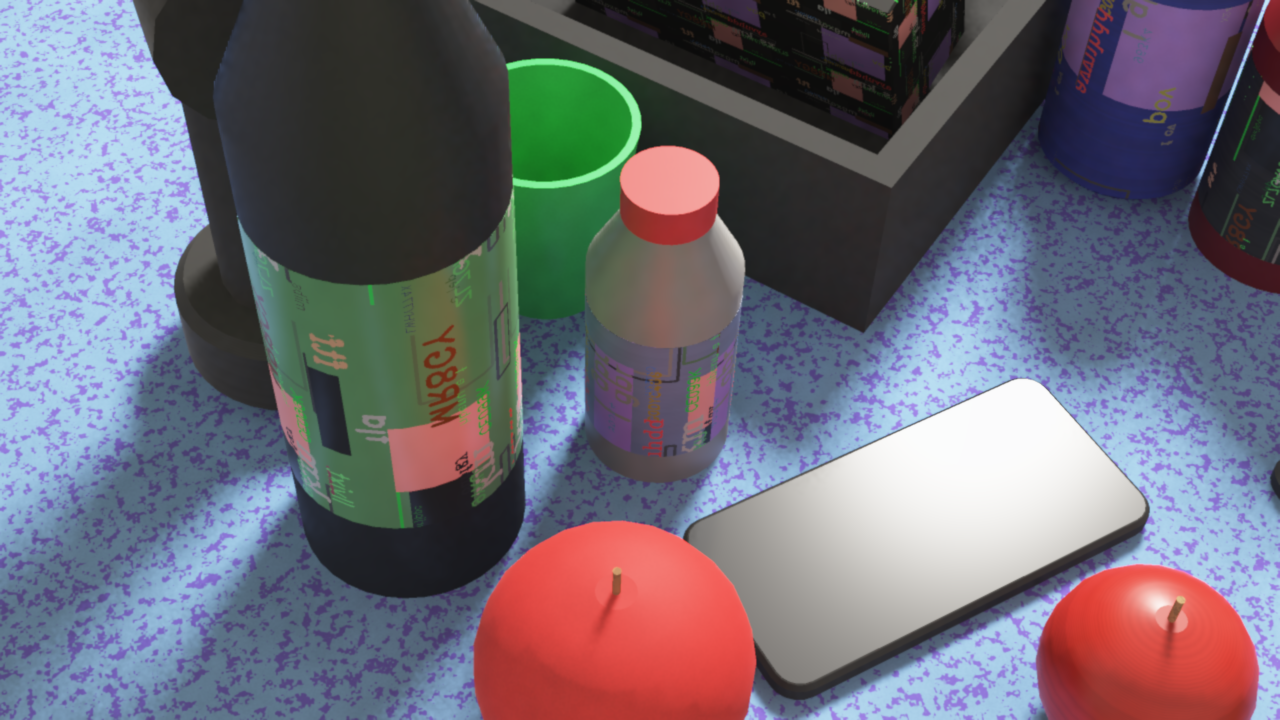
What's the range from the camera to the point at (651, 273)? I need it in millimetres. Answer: 524 millimetres
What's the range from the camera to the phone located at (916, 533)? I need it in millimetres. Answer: 572 millimetres
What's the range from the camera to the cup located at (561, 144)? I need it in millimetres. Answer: 640 millimetres
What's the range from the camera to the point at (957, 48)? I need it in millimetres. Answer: 747 millimetres
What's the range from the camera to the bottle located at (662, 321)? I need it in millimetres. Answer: 529 millimetres
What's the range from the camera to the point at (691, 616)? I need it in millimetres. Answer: 474 millimetres
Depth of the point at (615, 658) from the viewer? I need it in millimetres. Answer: 463 millimetres
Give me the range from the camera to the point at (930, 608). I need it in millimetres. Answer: 553 millimetres
